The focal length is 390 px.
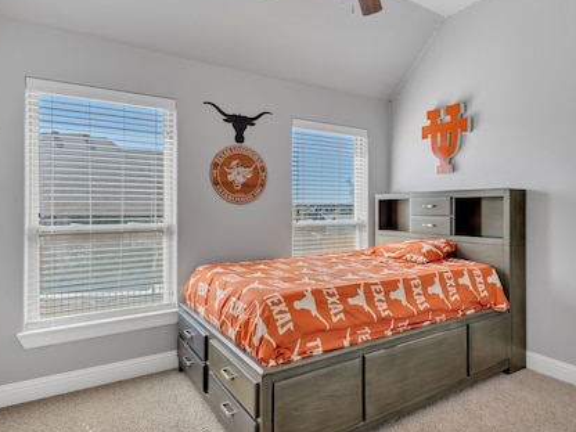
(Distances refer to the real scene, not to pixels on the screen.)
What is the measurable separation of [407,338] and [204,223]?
1.82 m

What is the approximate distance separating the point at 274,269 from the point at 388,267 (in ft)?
2.68

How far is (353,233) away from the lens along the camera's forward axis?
4119 millimetres

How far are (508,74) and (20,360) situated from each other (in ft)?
13.2

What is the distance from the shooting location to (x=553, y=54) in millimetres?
2638

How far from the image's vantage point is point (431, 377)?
2325 millimetres

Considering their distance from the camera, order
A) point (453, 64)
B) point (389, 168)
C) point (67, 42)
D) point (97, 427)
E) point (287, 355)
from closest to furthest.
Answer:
point (287, 355) < point (97, 427) < point (67, 42) < point (453, 64) < point (389, 168)

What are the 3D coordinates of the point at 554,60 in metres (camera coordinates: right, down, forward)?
(1.94, -1.13, 2.63)

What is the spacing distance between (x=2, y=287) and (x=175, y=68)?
188 centimetres

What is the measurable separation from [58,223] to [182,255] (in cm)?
83

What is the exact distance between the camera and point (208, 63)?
3.26m

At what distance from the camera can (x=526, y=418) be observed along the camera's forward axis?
2163mm

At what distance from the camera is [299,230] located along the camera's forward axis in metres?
3.77

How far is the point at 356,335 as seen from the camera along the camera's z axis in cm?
207

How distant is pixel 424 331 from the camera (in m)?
2.31

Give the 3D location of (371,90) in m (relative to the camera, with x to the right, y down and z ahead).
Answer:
(0.88, -1.30, 3.98)

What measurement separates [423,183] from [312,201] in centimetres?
111

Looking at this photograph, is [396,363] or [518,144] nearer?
[396,363]

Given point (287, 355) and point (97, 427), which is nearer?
point (287, 355)

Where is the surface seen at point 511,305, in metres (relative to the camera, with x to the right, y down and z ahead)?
(1.66, 0.66, 2.74)

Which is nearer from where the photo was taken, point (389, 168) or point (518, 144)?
point (518, 144)

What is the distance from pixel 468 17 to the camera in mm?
3234

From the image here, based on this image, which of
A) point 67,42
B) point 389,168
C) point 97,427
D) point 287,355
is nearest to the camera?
point 287,355
